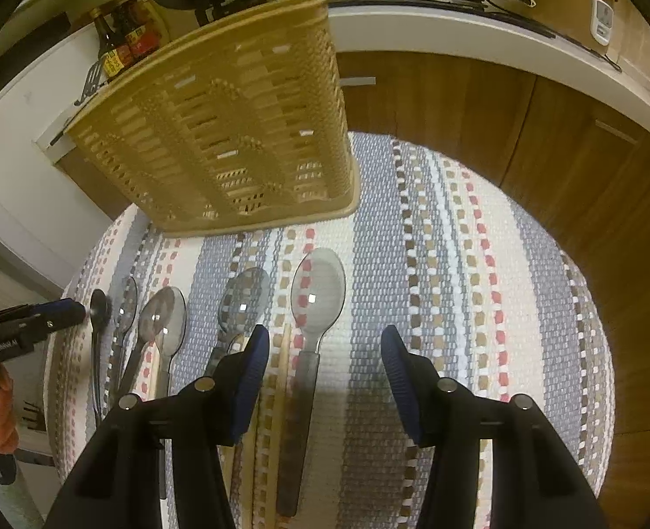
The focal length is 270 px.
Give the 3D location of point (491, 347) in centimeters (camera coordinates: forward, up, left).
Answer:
(13.4, -4.9, -9.9)

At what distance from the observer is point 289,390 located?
0.484 feet

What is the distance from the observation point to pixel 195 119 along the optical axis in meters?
0.116

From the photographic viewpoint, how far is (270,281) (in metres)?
0.184

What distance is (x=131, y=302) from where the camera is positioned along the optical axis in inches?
8.02

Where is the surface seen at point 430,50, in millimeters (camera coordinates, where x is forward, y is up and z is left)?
(222, 246, -120)

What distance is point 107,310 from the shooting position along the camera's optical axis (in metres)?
0.206

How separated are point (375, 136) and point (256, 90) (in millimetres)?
155

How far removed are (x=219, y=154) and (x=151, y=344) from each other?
156 mm

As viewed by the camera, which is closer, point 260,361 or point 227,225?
point 260,361

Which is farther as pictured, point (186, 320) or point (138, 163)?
point (186, 320)

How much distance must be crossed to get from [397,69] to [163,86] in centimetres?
28.2

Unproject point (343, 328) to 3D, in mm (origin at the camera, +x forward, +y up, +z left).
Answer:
(159, -39, -11)

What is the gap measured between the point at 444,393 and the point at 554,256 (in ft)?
0.529

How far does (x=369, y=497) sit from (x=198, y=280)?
0.636 feet

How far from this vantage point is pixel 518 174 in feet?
1.226

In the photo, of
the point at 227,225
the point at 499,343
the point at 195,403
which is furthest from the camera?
the point at 227,225

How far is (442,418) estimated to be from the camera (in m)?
0.062

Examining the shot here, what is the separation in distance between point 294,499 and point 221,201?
202 millimetres

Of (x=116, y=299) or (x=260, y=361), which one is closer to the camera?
(x=260, y=361)

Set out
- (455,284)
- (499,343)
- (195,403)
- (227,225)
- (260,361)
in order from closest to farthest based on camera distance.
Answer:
(195,403), (260,361), (499,343), (455,284), (227,225)

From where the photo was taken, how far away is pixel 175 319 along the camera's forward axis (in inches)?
7.28

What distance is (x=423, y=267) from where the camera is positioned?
16.6cm
